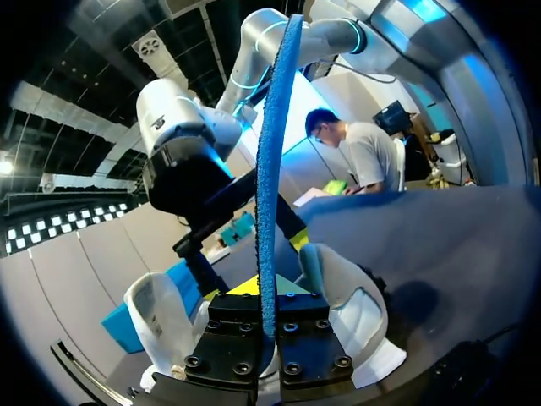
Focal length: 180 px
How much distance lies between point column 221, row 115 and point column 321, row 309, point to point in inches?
13.6
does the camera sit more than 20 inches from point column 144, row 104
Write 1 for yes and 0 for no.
0
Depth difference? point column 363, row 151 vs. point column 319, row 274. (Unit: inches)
27.0
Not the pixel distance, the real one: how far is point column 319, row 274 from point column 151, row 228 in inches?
109.9
